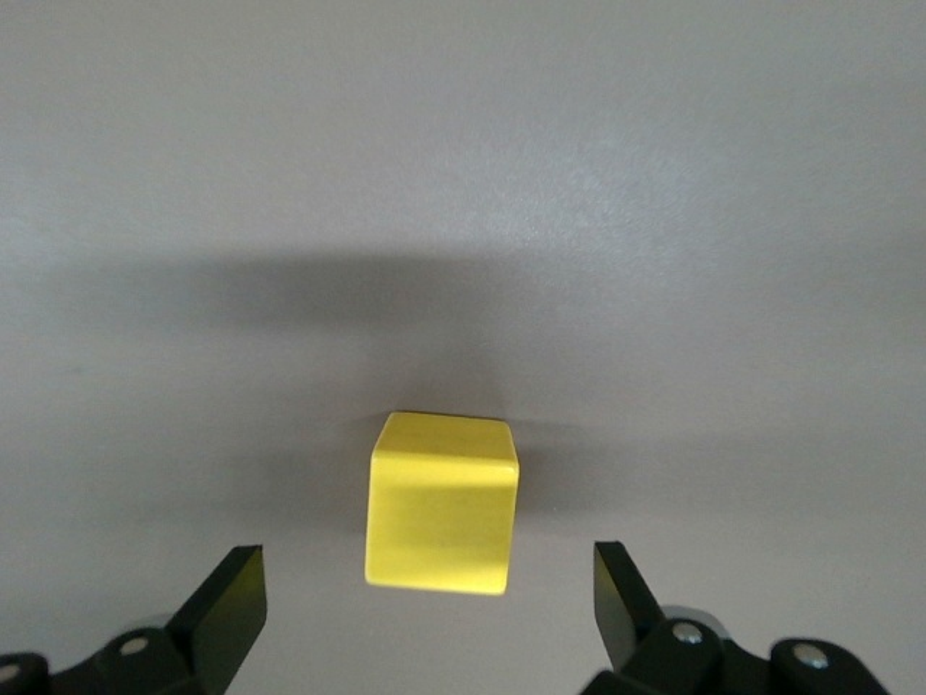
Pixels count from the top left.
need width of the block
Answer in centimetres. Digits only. 5.1
